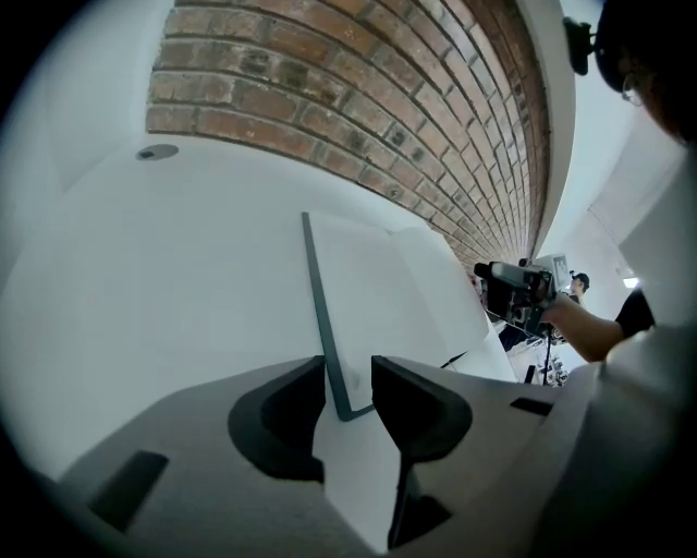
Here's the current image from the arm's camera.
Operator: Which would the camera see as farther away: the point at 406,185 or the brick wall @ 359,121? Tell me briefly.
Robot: Probably the point at 406,185.
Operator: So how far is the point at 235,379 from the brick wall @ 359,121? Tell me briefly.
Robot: About 42.4 cm apart.
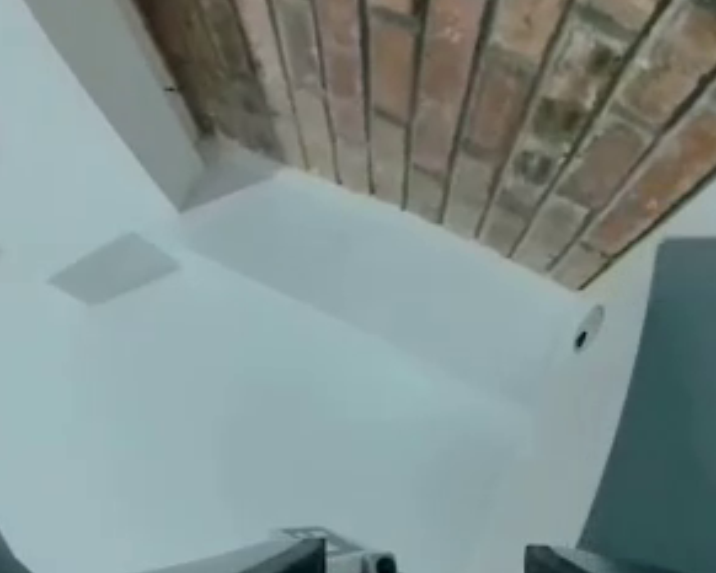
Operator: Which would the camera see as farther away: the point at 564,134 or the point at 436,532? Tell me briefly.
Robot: Probably the point at 436,532.
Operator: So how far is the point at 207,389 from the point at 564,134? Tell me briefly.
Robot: About 68.6 cm apart.
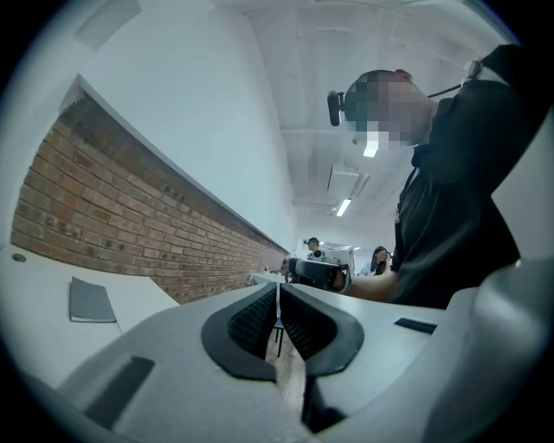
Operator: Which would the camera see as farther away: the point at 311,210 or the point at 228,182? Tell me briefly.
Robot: Probably the point at 311,210.
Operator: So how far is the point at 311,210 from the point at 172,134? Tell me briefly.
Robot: About 488.6 cm apart.
